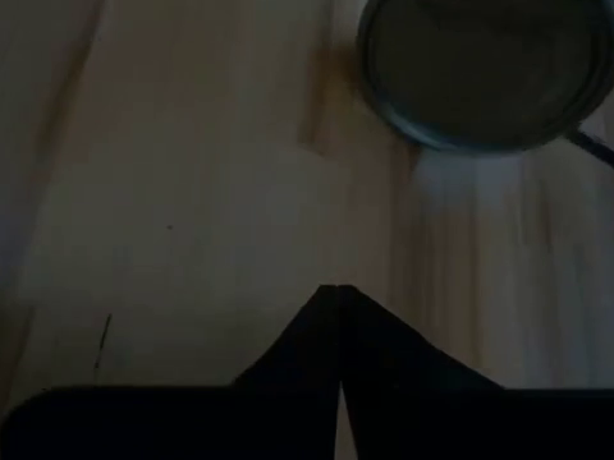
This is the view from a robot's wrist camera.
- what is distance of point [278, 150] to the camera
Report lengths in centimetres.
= 14.3
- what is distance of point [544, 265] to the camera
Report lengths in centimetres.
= 21.7
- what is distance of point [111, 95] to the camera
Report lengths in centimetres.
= 11.7
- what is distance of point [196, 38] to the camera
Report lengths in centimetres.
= 13.6
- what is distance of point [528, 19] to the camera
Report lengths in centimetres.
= 14.0
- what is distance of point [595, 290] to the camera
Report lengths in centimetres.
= 24.1
